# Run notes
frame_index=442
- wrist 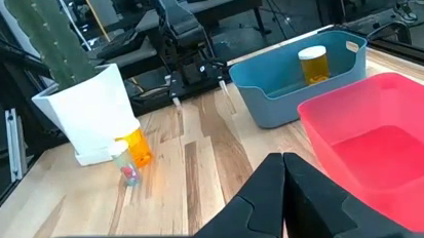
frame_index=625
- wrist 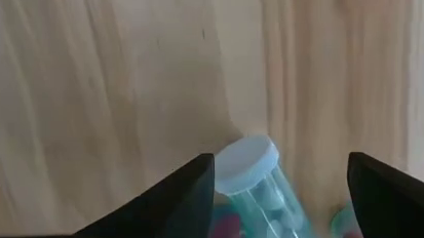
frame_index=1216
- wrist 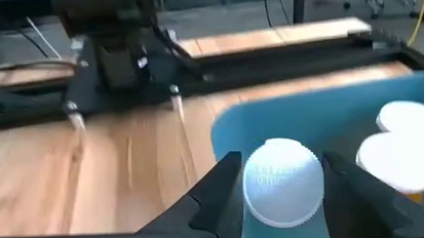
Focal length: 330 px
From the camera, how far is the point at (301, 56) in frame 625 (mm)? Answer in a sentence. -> I'd say 121 mm.
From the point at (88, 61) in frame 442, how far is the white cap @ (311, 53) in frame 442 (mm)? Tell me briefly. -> roughly 388 mm
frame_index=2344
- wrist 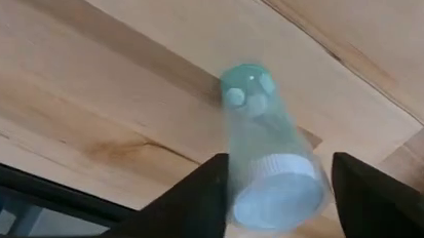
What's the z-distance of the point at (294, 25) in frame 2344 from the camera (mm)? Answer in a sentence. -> The camera is 114 mm from the point at (294, 25) in frame 2344.
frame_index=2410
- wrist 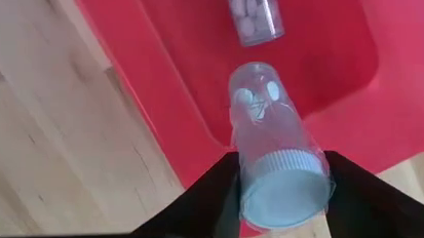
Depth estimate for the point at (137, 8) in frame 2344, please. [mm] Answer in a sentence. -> Its depth is about 115 mm.
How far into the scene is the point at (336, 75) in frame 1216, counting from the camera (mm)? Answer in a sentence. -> That's 419 mm.
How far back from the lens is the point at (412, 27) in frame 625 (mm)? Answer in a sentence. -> It's about 118 mm away.
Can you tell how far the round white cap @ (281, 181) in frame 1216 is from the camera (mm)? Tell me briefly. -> About 98 mm.
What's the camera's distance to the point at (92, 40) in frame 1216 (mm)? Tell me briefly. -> 359 mm or so.
